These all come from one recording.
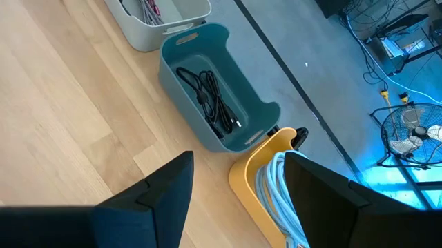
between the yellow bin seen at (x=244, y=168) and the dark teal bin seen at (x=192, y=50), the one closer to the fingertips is the yellow bin.
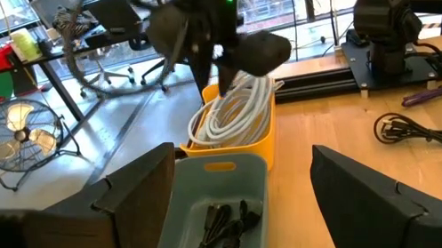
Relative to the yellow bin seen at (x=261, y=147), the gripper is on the left.
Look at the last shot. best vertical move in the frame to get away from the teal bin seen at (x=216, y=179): up
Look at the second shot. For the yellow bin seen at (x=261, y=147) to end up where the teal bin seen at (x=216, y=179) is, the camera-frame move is 6.3 centimetres to the left, 4.9 centimetres down and 1.7 centimetres forward.
